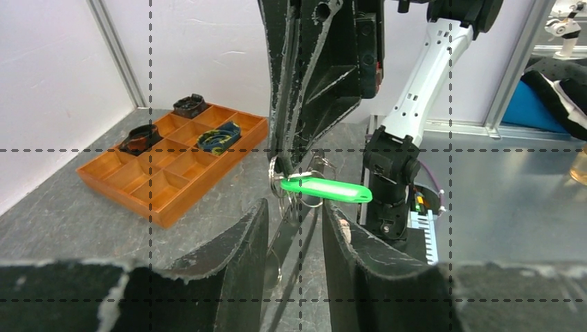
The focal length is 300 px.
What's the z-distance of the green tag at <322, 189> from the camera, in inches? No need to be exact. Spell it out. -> six inches
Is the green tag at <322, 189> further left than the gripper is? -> no
